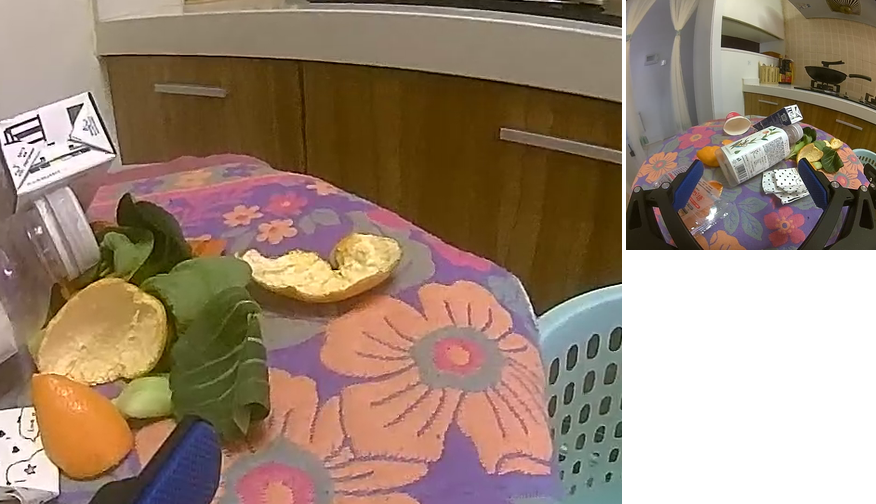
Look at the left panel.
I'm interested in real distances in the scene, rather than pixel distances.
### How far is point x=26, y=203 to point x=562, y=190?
Around 15.7 in.

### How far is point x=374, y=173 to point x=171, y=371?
Around 15.3 in.

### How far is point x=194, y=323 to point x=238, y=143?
Around 18.6 in.

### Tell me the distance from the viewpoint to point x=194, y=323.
Maybe 9.3 in.

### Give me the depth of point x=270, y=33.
The camera is 22.3 in from point x=270, y=33.

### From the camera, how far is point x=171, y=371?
Looks like 8.8 in.

